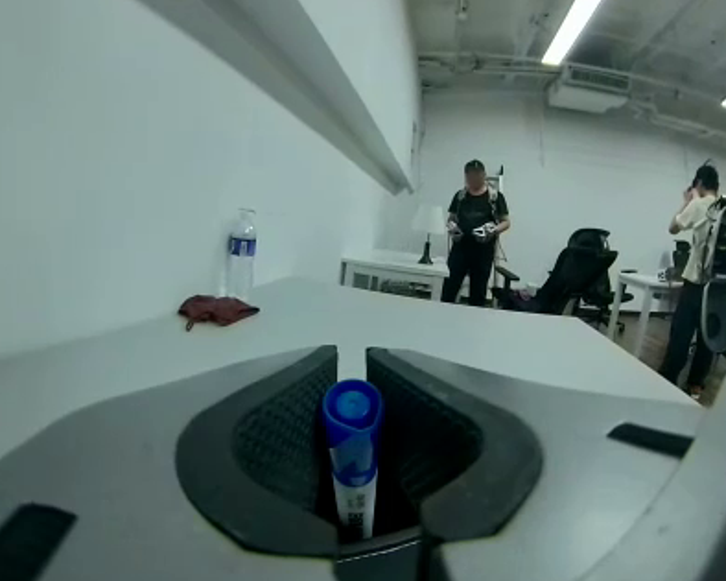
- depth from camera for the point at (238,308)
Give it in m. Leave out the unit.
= 0.582
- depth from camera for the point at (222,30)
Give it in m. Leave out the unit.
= 0.371
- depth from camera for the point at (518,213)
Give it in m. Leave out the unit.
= 3.147
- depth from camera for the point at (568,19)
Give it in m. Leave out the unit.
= 1.183
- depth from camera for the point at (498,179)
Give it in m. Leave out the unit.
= 3.026
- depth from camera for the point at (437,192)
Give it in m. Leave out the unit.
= 3.314
